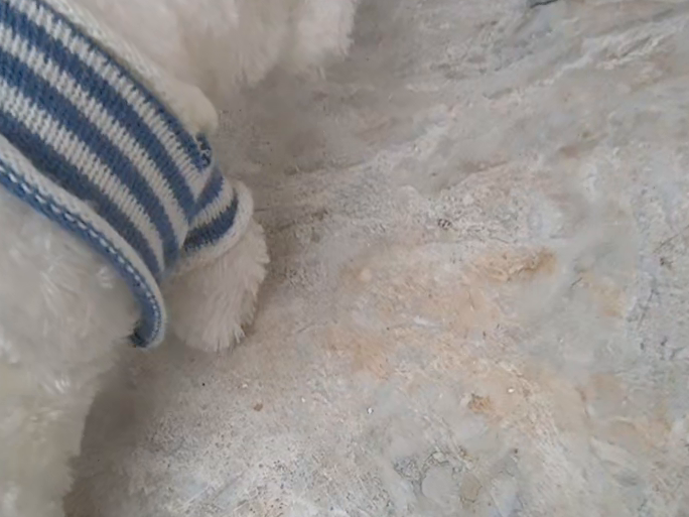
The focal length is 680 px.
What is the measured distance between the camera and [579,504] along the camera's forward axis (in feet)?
0.696

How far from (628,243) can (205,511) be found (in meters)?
0.189

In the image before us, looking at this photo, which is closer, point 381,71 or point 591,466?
point 591,466

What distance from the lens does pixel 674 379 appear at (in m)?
0.228

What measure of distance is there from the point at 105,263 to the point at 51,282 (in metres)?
0.017

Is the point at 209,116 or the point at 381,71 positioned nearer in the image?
the point at 209,116

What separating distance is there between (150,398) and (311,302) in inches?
3.07

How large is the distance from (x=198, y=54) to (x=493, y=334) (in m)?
0.143

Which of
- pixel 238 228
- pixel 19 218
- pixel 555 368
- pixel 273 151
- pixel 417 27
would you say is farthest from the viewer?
pixel 417 27

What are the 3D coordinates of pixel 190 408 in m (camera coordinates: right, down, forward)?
(-0.064, 0.060, 0.278)

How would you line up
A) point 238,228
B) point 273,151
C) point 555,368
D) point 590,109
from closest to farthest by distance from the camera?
point 555,368 < point 238,228 < point 590,109 < point 273,151

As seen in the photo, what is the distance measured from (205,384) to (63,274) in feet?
0.295

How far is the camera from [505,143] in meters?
0.317

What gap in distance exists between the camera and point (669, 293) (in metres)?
0.249

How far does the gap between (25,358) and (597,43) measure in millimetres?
283

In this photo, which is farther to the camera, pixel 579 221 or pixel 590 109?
pixel 590 109

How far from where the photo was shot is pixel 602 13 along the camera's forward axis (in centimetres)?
35.0

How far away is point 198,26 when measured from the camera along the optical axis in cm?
24.6

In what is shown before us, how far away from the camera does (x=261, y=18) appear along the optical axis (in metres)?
0.267

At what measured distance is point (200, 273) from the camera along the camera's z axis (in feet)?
0.905

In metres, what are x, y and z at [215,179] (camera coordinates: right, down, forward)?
(-0.047, -0.025, 0.253)

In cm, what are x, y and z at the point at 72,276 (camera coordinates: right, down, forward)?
(-8.4, 0.7, 21.2)

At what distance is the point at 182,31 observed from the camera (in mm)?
243
